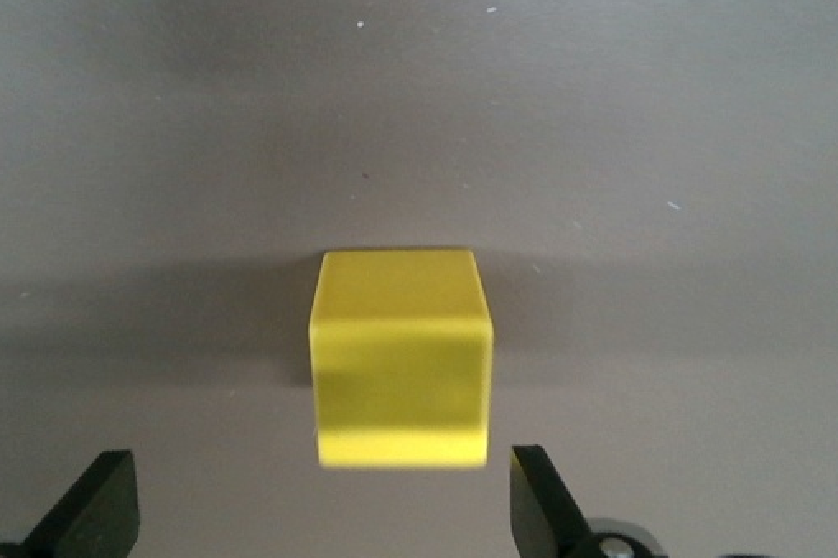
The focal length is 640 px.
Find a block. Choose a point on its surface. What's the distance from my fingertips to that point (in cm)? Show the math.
Where the fingertips would meet: pixel (324, 461), depth ~ 16.4 cm
Block: pixel (400, 316), depth ~ 17.8 cm
Forward = object depth - fingertip depth = 17.8 - 16.4 = 1.4 cm
Right of the fingertips ~ 2.0 cm
Down from the fingertips ~ -3.5 cm
Distance = sqrt(forward**2 + right**2 + down**2) = sqrt(1.4**2 + 2.0**2 + (-3.5)**2) = 4.3 cm
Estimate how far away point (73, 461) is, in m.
0.267
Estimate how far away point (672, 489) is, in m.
0.259
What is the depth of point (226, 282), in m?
0.232
